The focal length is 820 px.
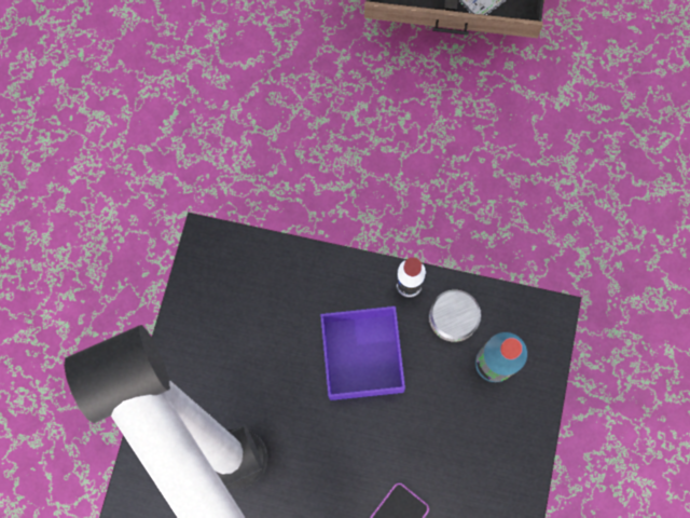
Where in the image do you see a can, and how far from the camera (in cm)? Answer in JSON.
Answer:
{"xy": [454, 315], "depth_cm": 138.8}

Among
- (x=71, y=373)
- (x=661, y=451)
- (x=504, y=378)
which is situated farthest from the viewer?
(x=661, y=451)

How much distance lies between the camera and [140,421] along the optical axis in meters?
0.811

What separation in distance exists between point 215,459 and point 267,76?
5.323ft

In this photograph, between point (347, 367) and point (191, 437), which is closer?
point (191, 437)

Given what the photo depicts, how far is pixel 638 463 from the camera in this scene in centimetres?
221.7

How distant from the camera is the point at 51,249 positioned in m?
2.418

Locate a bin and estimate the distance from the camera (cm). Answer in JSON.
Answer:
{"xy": [362, 353], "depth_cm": 140.9}

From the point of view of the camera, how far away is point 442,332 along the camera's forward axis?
138.2 cm

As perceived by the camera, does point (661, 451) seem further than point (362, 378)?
Yes

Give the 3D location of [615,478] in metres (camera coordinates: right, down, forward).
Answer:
(0.726, 0.590, 2.209)

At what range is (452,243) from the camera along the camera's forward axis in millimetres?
2385

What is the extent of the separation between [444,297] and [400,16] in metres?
1.215

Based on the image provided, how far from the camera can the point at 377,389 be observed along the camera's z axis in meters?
1.393

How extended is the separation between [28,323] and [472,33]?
62.25 inches

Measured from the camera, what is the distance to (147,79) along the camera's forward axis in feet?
8.347

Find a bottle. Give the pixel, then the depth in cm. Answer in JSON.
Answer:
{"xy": [501, 357], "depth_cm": 125.0}

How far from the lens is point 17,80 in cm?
255.7

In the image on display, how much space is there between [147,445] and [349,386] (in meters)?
0.616

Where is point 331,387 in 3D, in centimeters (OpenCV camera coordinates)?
(-2.3, 21.8, 139.6)
